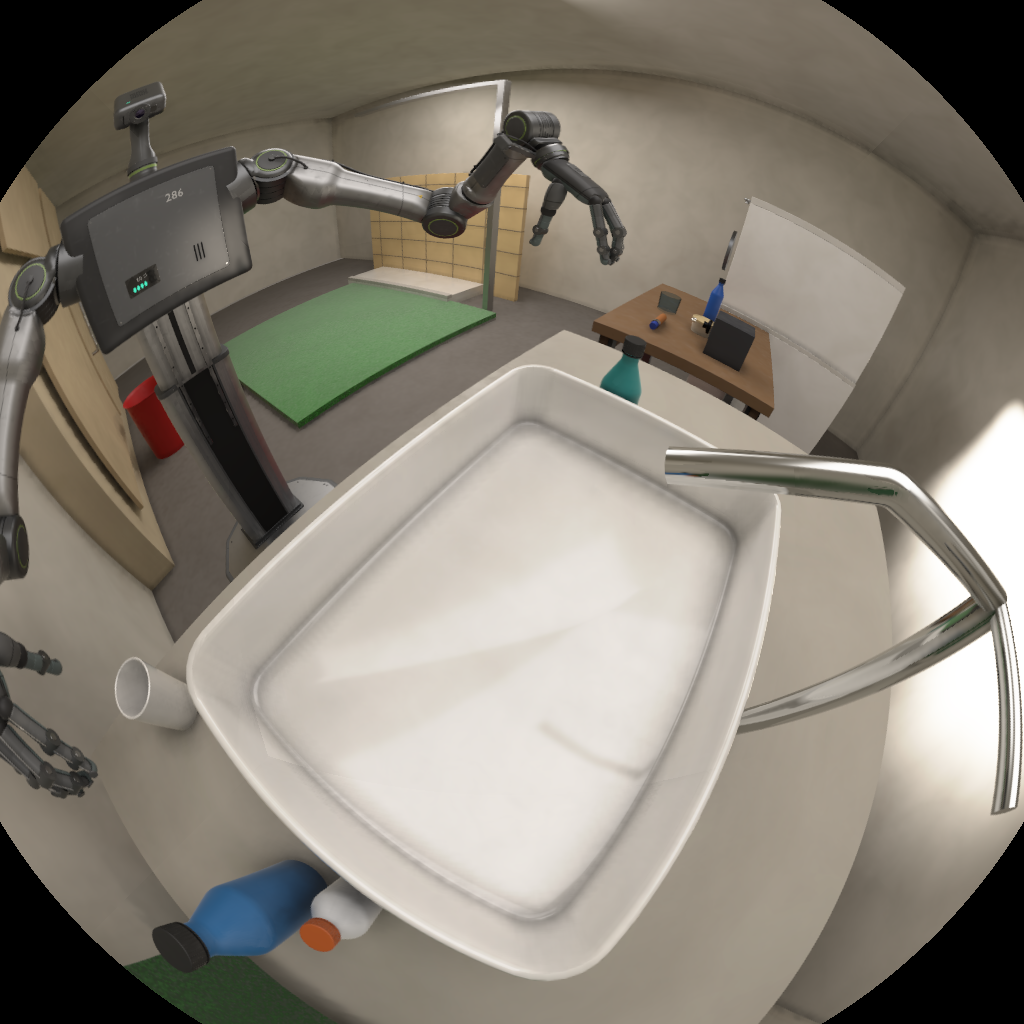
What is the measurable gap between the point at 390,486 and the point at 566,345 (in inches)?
26.40

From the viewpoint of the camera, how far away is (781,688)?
0.362 metres

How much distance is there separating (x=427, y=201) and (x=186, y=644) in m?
0.938

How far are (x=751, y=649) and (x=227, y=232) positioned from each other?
103.0 centimetres

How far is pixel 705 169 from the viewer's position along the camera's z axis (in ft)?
5.659

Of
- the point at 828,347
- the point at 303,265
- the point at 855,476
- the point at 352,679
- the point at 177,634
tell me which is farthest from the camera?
the point at 303,265

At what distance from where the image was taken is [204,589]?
1198 millimetres

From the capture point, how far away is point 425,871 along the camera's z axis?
21.2 cm

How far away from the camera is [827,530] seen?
550mm

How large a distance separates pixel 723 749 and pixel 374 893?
11.44 inches

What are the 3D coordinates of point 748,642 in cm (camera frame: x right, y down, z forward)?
(23.5, 13.0, 28.9)

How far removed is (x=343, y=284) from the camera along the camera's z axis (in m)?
3.614

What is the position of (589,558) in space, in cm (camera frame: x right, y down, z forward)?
(10.0, 6.0, 45.4)

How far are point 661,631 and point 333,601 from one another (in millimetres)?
397

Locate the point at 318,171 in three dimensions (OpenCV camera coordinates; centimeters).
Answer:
(-39.4, -69.2, 42.0)

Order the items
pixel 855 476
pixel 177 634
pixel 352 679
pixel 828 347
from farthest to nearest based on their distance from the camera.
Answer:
pixel 828 347 → pixel 177 634 → pixel 352 679 → pixel 855 476

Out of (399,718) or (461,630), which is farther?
(461,630)

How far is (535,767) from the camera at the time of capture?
0.974 ft

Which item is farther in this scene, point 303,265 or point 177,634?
point 303,265

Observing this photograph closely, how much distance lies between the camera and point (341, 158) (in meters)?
3.156

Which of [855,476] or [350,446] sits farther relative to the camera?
[350,446]

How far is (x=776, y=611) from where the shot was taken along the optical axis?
43.7 centimetres

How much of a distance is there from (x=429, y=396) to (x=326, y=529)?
76.48 inches
